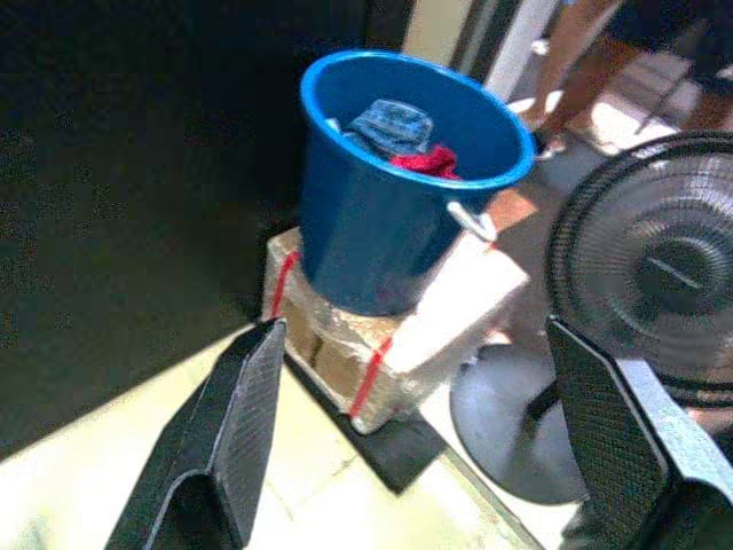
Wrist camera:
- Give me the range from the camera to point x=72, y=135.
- 46.9 cm
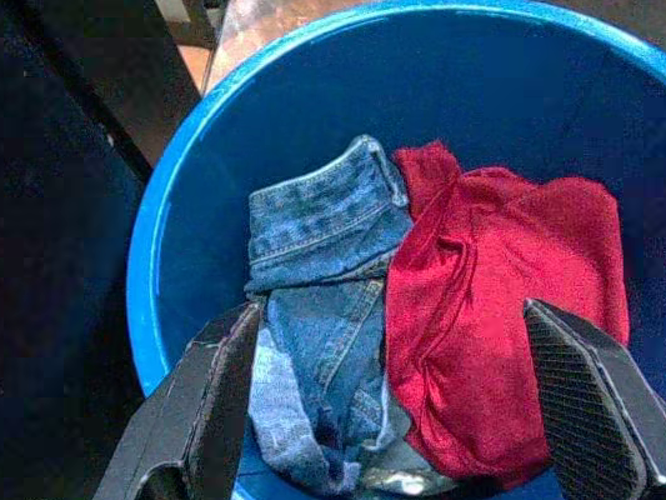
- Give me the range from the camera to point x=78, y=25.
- 24.9 cm
